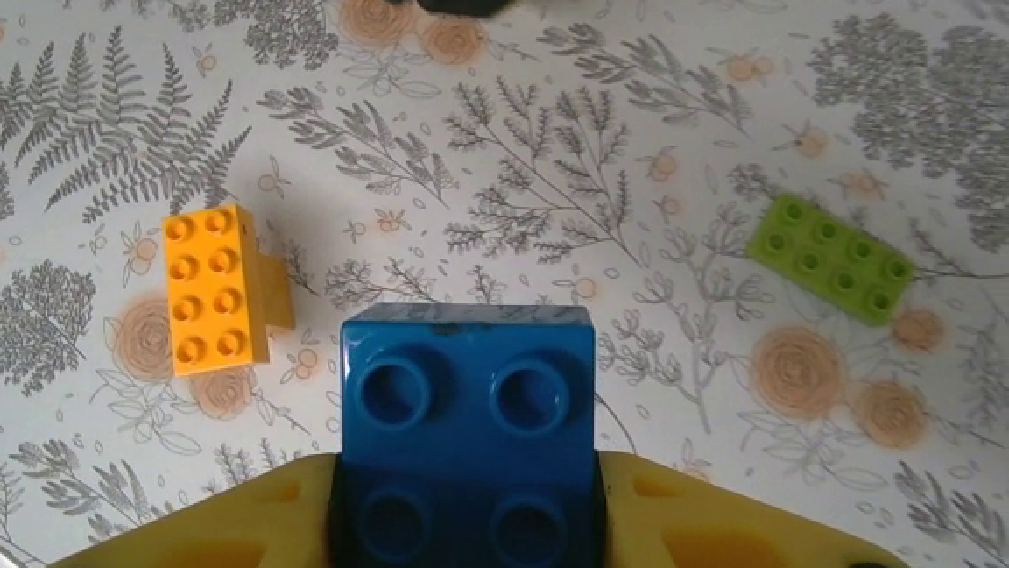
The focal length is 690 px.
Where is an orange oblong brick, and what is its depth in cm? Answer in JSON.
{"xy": [212, 286], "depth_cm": 26.5}
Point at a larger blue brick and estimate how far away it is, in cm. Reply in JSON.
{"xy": [470, 405], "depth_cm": 8.3}
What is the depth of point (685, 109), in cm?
32.4
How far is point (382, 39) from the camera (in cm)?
34.5
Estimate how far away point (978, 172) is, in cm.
30.7
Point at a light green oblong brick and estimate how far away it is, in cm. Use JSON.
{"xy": [829, 253], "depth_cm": 29.5}
